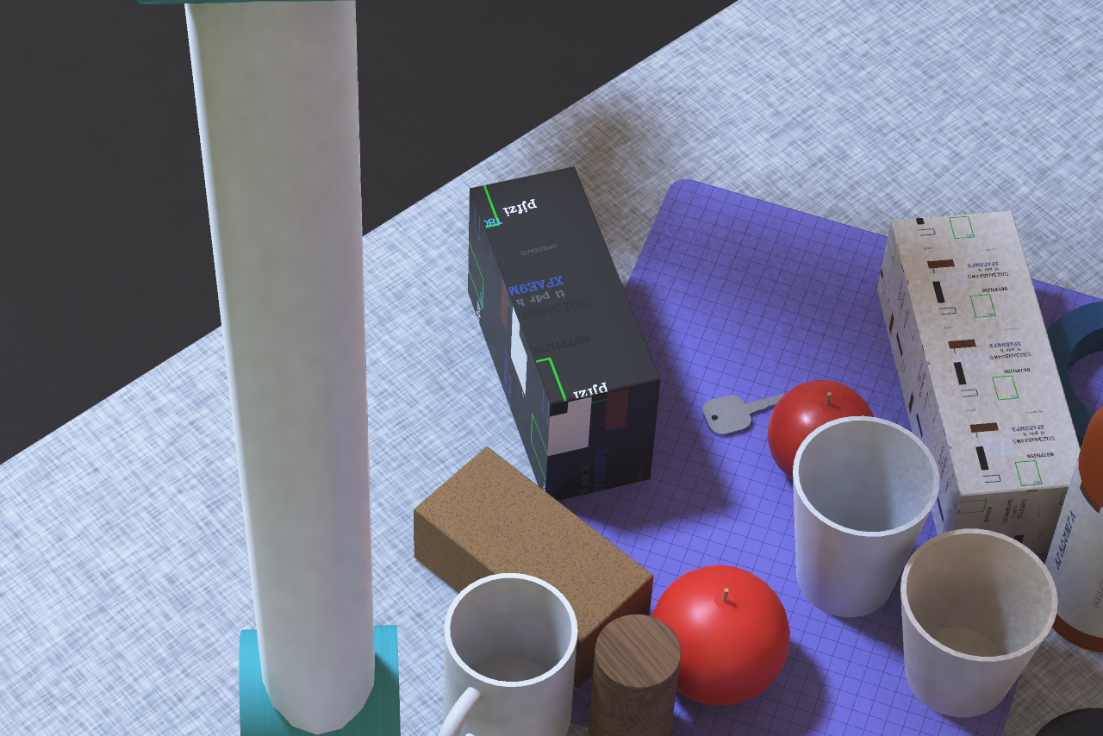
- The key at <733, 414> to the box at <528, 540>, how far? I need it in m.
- 0.18 metres or so.
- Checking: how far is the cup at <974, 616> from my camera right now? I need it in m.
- 1.61 metres.
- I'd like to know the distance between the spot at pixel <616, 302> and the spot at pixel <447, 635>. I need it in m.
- Straight line: 0.23 metres.
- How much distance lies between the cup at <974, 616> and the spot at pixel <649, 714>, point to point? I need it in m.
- roughly 0.21 metres
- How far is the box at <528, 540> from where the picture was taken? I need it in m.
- Looks like 1.59 metres.
